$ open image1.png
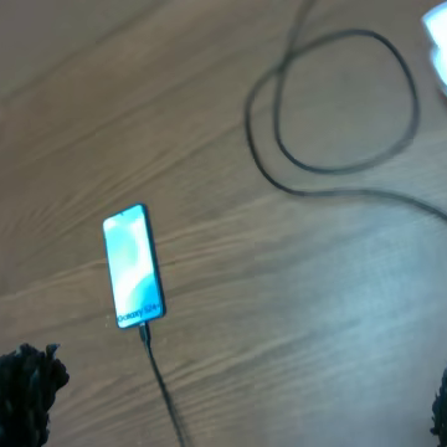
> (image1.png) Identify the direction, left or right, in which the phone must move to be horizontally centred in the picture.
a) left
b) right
b
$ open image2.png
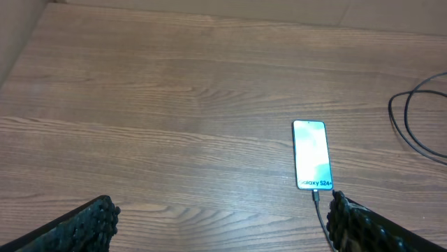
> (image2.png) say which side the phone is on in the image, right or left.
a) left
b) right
b
